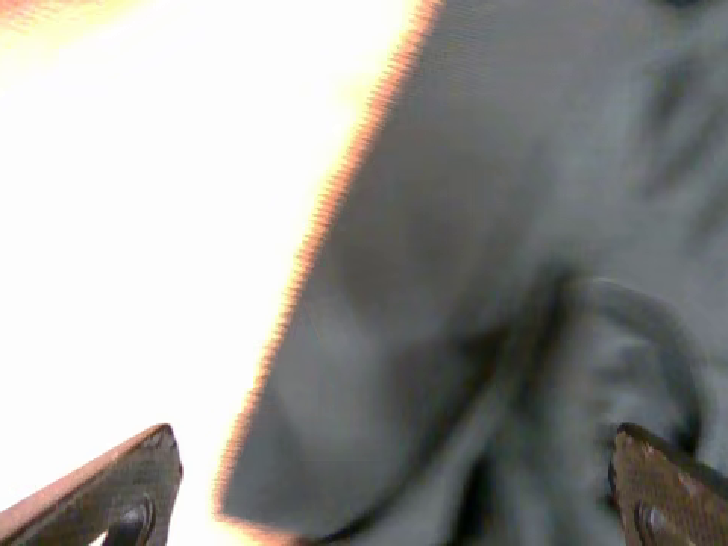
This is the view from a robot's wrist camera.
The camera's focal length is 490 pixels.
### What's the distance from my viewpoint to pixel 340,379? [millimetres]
166 mm

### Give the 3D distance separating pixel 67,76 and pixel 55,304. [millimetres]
60 mm

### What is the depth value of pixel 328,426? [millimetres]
168 mm

